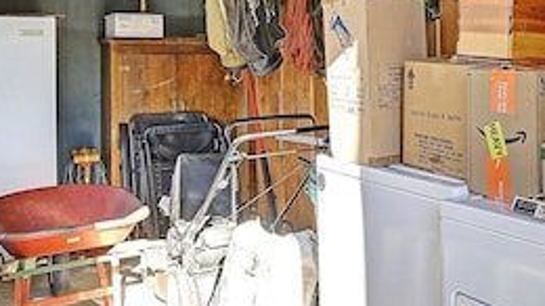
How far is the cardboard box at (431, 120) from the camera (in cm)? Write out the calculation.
Endpoints: (436, 60), (434, 173)
True span ≈ 33.2 cm
Span in pixels = sqrt((436 - 434)^2 + (173 - 60)^2) = 113 px
Focal length ≈ 670 px
Distance from the camera = focal length * true span / span in pixels = 670 * 33.2 / 113 = 196.8 cm
